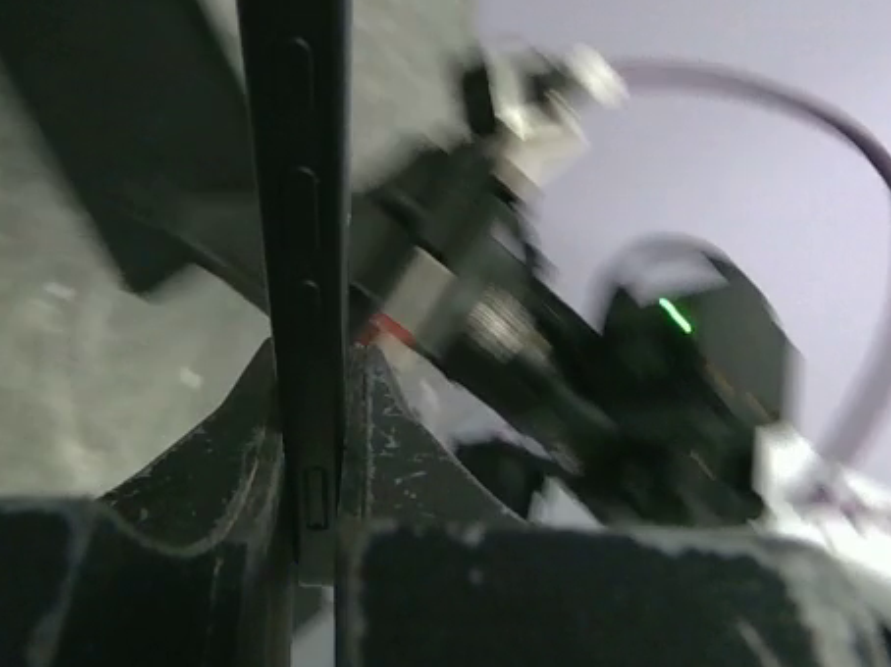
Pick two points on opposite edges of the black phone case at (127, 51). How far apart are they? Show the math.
Physical span ≈ 7.1 cm
Edge pixels: (23, 108), (205, 10)
Apparent span = √((205 − 23)² + (108 − 10)²) = 207 px
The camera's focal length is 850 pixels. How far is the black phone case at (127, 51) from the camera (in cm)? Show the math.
Distance = focal length × physical span ÷ apparent span = 850 × 7.1 ÷ 207 = 29.2 cm
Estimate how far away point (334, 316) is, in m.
0.091
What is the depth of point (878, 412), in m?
0.713
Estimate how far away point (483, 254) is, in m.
0.326
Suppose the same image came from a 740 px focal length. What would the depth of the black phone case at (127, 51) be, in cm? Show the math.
Distance = focal length × physical span ÷ apparent span = 740 × 7.1 ÷ 207 = 25.4 cm
